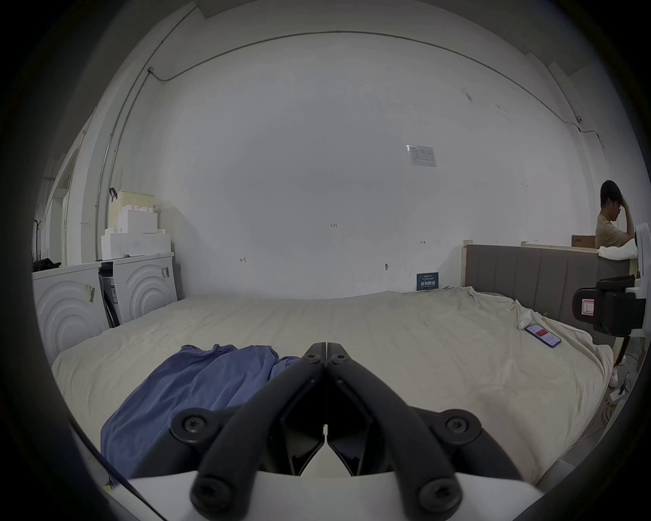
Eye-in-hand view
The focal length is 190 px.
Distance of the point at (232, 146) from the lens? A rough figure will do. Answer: Its depth is about 47 in.
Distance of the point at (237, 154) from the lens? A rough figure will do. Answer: Its depth is about 47 in.
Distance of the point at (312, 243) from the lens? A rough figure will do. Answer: Its depth is about 49 in.
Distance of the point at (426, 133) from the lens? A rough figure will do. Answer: Its depth is about 44 in.
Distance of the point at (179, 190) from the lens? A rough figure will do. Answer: Its depth is about 49 in.
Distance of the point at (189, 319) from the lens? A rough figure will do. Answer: Its depth is about 30 in.
